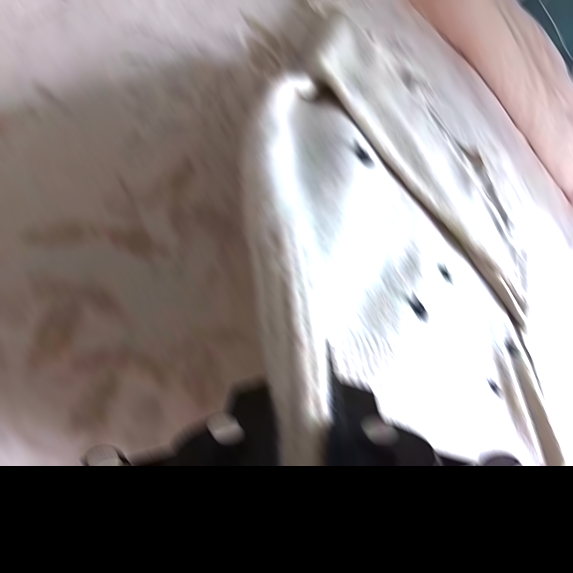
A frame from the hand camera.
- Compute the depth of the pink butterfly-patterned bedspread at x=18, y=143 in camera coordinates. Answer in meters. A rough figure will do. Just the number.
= 0.17
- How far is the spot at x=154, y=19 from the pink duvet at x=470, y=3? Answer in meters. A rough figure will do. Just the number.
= 0.87
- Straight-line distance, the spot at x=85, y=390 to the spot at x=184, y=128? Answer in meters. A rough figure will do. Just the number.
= 0.17
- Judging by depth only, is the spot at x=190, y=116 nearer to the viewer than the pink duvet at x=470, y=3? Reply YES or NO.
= YES
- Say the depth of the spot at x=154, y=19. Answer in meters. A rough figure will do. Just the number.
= 0.26
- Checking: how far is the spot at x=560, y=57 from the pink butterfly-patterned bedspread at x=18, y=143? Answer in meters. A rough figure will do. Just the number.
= 1.73
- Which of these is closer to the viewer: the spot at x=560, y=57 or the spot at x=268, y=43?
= spot at x=268, y=43
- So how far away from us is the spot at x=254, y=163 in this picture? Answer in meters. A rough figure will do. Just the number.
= 0.20
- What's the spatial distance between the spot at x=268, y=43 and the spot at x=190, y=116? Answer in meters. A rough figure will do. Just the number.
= 0.14
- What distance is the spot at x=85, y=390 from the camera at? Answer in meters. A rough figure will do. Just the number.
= 0.15
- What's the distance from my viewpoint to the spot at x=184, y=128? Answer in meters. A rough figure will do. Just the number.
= 0.24
